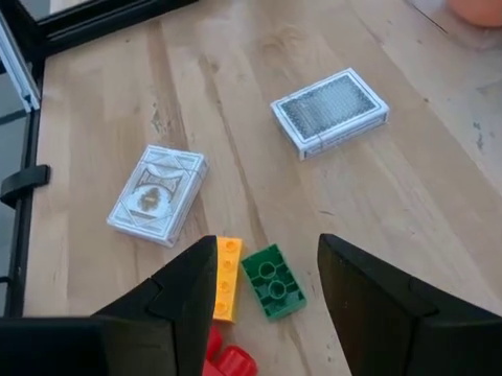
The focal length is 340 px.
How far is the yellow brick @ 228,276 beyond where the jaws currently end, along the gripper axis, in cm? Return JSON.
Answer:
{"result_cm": 12.3}
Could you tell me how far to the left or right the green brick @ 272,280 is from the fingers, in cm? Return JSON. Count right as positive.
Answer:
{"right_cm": 1.8}
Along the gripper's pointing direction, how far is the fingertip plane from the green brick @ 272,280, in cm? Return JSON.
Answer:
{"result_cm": 11.6}
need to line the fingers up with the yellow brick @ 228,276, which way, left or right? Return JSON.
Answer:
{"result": "left"}
